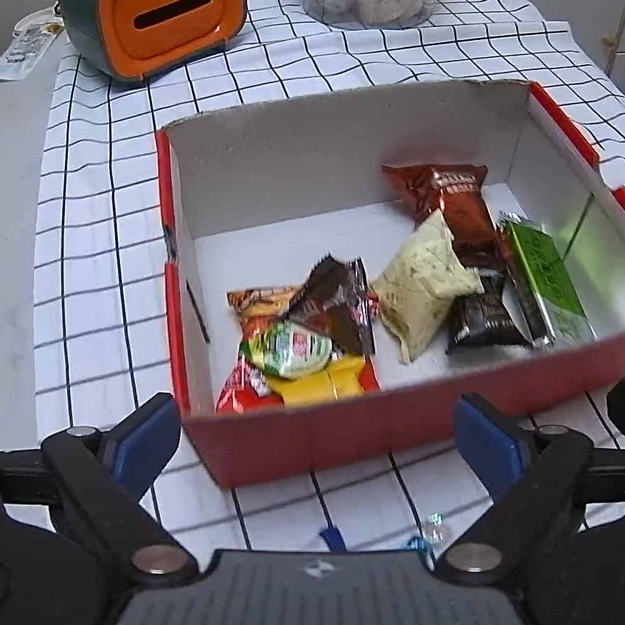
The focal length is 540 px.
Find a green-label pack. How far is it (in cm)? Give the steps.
Position in the image: (292, 348)
Opposite edges: (257, 339), (325, 367)
Apparent size = sqrt((325 - 257)^2 + (367 - 339)^2) = 74 px
Actual size ≈ 4.2 cm
Depth = focal length * actual size / apparent size = 540 * 4.2 / 74 = 30.6 cm
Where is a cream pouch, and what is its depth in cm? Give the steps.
Position in the image: (423, 284)
Opposite edges: (391, 258), (449, 312)
Apparent size = sqrt((449 - 391)^2 + (312 - 258)^2) = 79 px
Actual size ≈ 5.0 cm
Depth = focal length * actual size / apparent size = 540 * 5.0 / 79 = 34.2 cm
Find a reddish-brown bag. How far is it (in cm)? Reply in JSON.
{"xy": [448, 197], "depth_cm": 36.2}
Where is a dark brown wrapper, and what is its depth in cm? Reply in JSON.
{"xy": [335, 298], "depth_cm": 29.1}
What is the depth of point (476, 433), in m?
0.12
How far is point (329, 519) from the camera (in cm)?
27.9
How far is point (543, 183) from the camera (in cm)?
38.3
